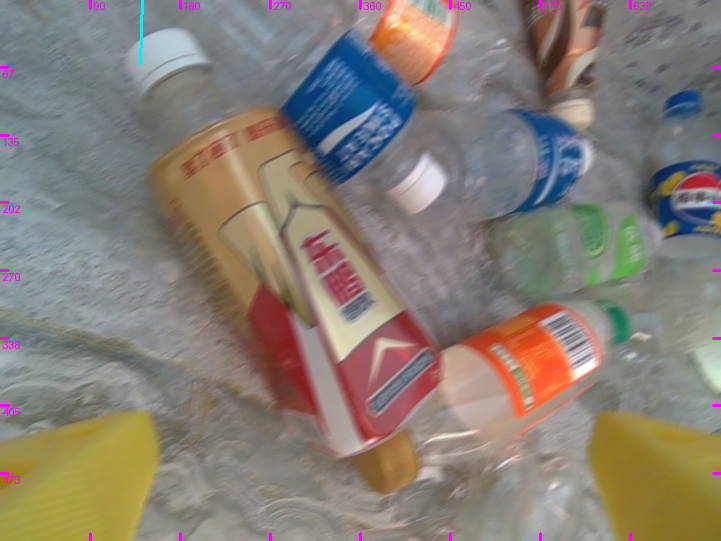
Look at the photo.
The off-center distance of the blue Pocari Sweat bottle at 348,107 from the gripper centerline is 0.4 inches to the left.
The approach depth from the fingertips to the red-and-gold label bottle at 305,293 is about 3.0 inches.
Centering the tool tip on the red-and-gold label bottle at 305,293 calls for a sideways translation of 1.0 inches to the left.
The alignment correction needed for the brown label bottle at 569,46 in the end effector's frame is 6.3 inches to the right and 3.3 inches up.
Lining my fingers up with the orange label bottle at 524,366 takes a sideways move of 3.1 inches to the right.
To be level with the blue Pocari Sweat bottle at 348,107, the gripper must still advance 5.5 inches.
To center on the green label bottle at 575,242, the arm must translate right.
